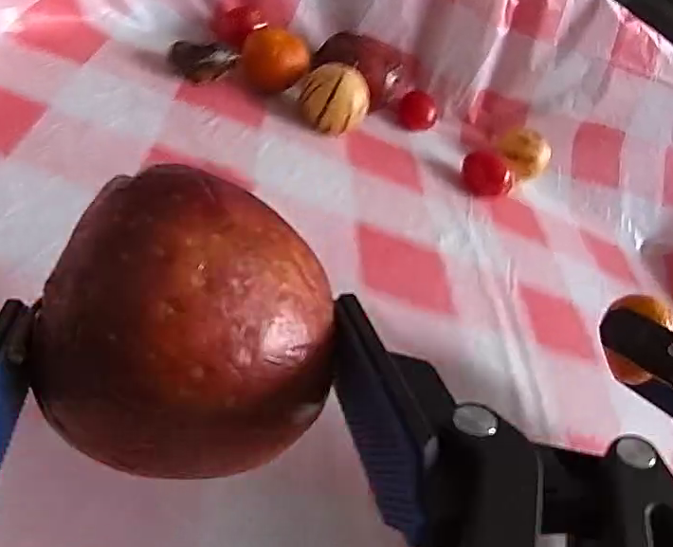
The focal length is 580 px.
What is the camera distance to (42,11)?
0.970 feet

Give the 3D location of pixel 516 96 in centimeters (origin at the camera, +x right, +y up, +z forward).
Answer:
(15.8, 14.1, 46.7)

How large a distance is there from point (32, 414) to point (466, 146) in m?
0.41

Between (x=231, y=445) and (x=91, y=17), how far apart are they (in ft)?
1.11

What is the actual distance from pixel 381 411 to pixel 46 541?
0.333 feet

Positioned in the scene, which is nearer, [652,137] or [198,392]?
[198,392]

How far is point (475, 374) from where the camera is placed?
0.27 m

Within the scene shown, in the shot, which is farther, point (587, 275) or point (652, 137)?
point (652, 137)

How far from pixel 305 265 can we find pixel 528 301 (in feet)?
0.87

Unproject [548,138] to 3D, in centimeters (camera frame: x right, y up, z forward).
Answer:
(19.3, 10.9, 49.0)

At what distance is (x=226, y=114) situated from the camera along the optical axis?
33.3cm

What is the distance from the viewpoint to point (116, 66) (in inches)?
12.50

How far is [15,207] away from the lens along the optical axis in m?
0.20

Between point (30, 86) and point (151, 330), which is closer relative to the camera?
point (151, 330)

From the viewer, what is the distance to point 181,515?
157mm

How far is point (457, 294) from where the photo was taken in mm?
309

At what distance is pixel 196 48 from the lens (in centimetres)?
32.7

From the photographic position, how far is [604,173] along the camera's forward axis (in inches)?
19.68

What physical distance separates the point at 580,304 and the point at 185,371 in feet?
1.12

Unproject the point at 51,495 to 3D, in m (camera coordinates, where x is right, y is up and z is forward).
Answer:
(-0.073, -0.065, 0.140)

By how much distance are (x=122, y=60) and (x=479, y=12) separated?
269mm

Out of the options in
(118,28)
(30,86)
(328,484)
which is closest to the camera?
(328,484)

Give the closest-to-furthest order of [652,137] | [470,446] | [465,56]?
1. [470,446]
2. [465,56]
3. [652,137]
